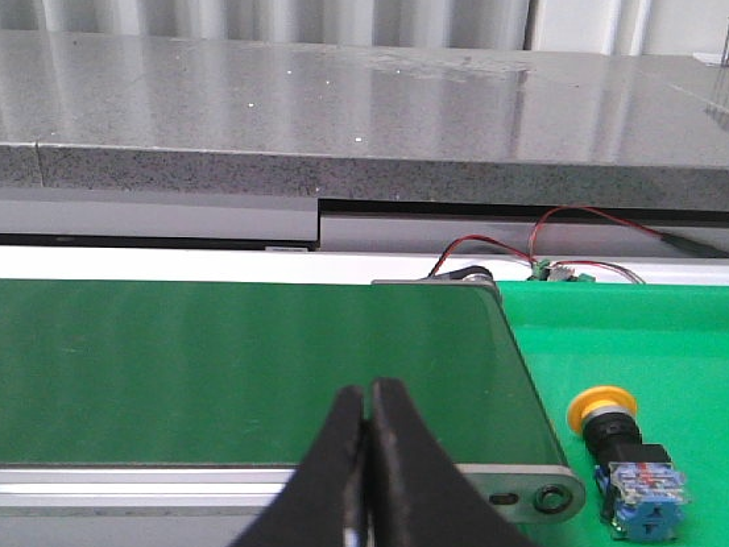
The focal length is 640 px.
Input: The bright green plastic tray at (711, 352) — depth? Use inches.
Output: 16.9
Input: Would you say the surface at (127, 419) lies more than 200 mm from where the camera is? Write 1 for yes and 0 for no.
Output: 1
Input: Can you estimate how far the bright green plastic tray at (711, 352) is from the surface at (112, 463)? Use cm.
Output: 37.2
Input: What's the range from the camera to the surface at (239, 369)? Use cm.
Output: 30.7
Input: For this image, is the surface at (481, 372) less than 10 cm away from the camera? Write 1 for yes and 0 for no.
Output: 0
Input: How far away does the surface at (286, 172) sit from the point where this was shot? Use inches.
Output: 20.1
